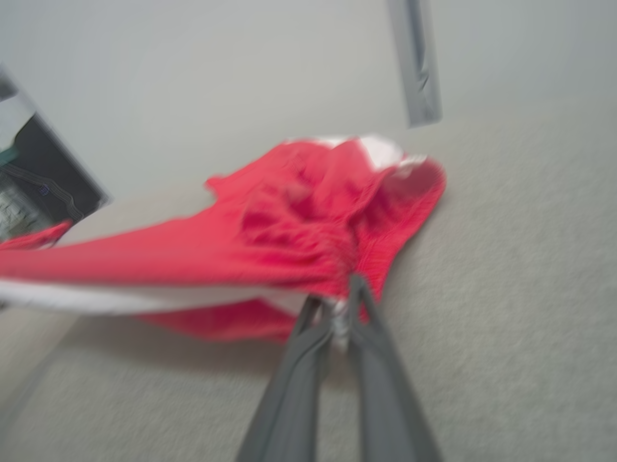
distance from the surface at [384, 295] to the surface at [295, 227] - 8.2 centimeters
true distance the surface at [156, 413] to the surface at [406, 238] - 18.1 centimeters
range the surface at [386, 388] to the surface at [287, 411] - 1.9 centimeters
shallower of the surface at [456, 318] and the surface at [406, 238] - the surface at [456, 318]
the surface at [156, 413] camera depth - 18.0 centimeters
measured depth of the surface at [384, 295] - 17.9 centimeters
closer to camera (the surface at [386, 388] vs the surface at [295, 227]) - the surface at [386, 388]
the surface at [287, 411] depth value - 5.7 centimeters
